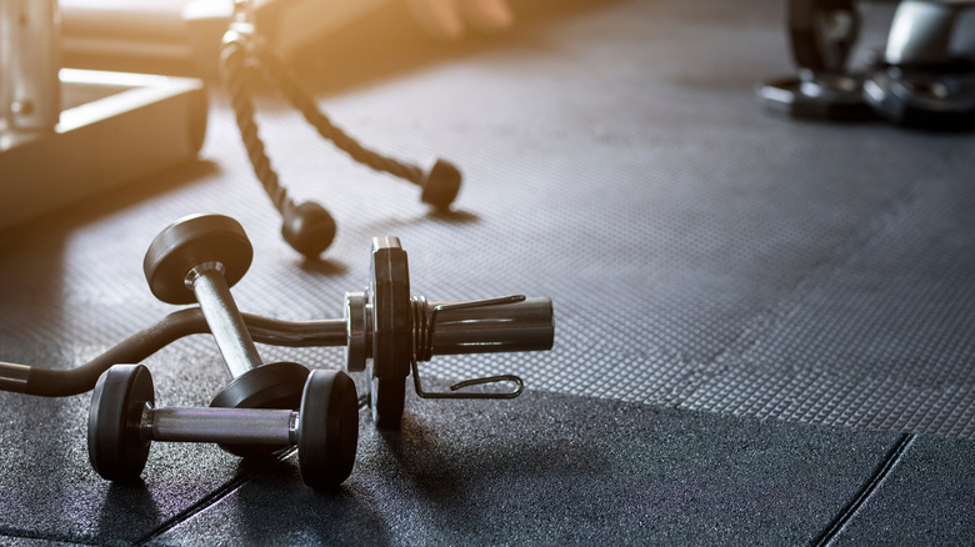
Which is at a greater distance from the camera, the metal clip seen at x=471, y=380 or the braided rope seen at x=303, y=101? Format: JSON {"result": "braided rope"}
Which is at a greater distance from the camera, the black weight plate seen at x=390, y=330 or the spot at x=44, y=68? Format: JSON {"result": "spot at x=44, y=68"}
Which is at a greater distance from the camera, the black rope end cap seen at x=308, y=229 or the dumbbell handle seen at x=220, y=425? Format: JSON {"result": "black rope end cap"}
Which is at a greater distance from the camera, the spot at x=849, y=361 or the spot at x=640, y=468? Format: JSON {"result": "spot at x=849, y=361"}
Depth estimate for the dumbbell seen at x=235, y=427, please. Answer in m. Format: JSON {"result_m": 1.28}
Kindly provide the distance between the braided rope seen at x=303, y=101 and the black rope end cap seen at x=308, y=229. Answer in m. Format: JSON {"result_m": 0.26}
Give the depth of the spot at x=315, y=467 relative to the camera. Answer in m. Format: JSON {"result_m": 1.28}
